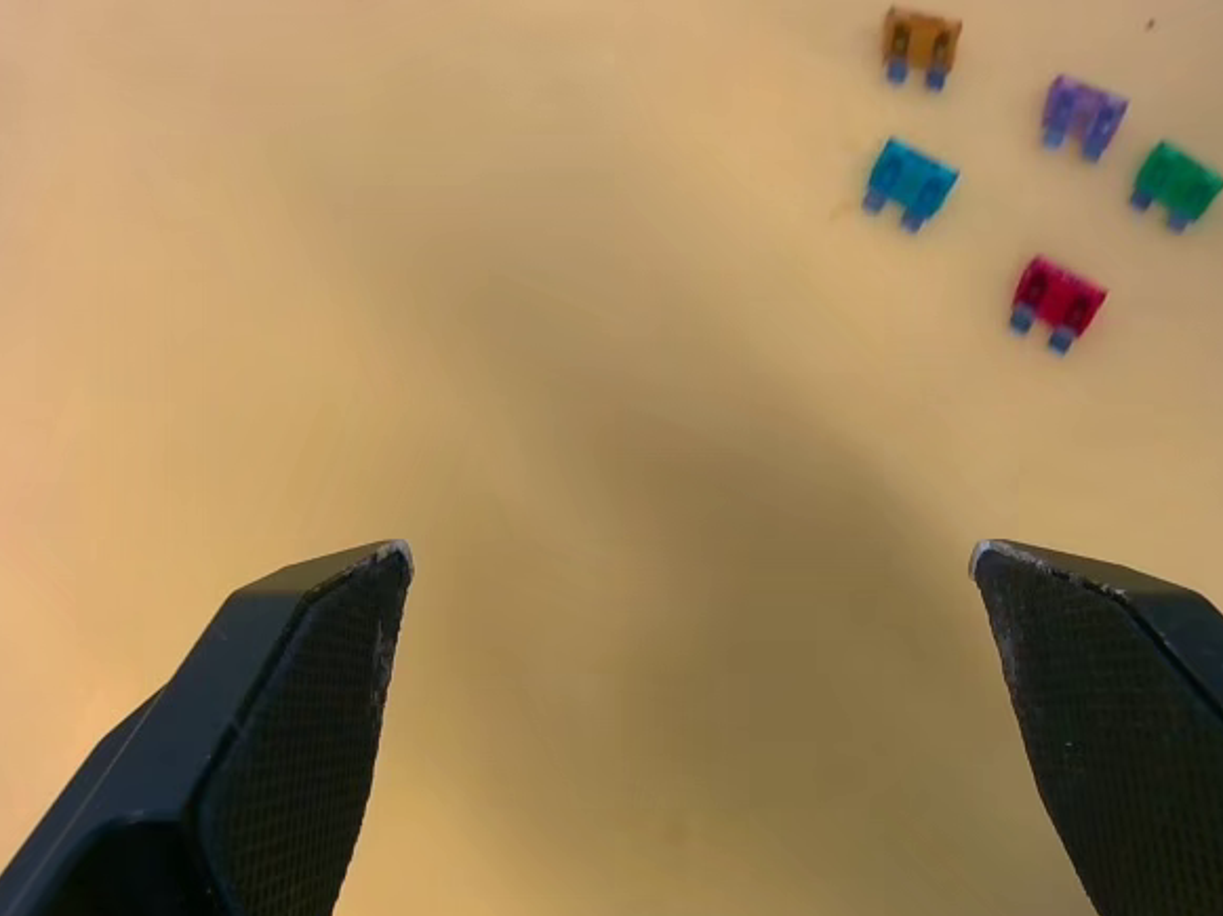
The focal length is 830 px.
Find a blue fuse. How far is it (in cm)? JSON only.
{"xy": [906, 177], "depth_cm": 19.8}
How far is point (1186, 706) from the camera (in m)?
0.067
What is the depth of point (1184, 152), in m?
0.206
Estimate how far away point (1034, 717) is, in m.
0.088
